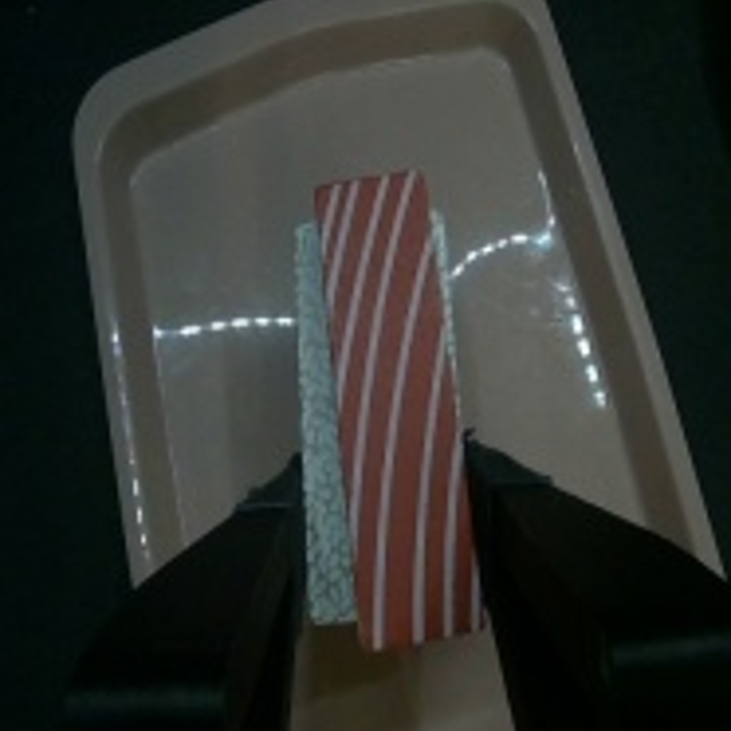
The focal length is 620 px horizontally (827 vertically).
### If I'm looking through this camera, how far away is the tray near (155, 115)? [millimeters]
That's 203 mm.

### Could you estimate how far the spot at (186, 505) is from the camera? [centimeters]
The camera is 19.1 cm from the spot at (186, 505).

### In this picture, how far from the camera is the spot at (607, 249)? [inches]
Close to 7.5 in.

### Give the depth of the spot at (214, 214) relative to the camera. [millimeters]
I'd estimate 208 mm.

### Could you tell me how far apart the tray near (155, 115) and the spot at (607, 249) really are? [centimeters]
Roughly 14.9 cm.

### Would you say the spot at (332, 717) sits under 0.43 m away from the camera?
Yes

